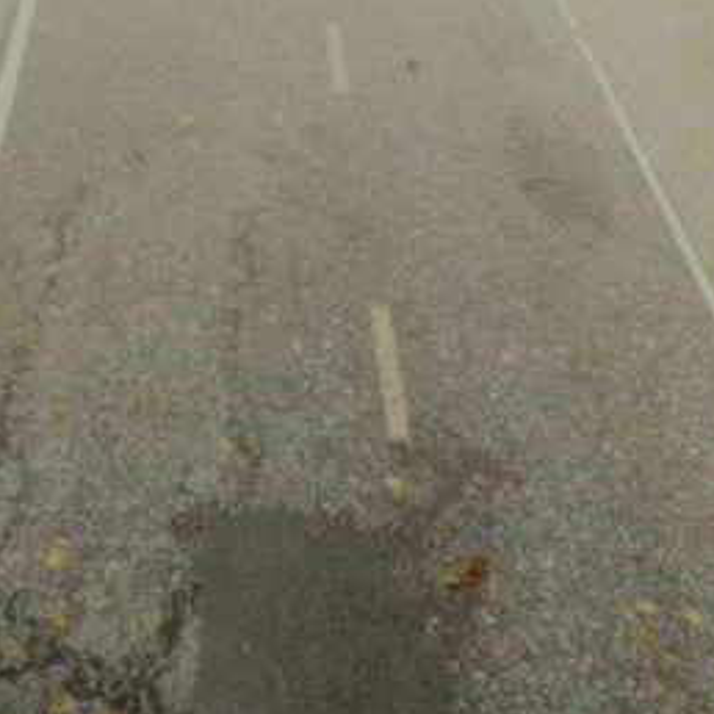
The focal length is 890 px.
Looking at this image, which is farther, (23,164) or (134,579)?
(23,164)

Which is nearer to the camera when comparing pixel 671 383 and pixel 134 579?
pixel 134 579

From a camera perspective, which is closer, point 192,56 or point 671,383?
point 671,383

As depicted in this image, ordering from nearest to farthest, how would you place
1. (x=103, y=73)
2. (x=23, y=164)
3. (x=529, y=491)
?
(x=529, y=491), (x=23, y=164), (x=103, y=73)

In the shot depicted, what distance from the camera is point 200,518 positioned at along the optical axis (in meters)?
6.10

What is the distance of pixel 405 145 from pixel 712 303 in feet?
11.7

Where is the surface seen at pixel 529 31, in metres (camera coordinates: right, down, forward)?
(2.22, -4.28, 12.69)

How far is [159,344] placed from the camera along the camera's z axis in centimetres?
715

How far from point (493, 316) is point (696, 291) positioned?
250cm

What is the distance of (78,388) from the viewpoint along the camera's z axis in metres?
6.67

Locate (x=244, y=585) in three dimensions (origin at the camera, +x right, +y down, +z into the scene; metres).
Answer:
(-0.78, 1.56, 5.82)

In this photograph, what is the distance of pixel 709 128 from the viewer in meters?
12.1

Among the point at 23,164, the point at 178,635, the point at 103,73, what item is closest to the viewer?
the point at 178,635

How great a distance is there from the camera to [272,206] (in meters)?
8.70

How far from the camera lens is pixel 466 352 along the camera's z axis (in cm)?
793

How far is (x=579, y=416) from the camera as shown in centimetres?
775

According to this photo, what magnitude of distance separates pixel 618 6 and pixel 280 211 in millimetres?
8311

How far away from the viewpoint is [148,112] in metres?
9.35

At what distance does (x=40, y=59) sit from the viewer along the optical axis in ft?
31.7

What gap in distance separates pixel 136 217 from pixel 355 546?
3.85m

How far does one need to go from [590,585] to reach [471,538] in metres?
0.92

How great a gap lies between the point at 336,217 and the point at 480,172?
6.52 ft

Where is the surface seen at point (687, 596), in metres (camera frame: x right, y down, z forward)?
(2.41, 1.81, 6.74)
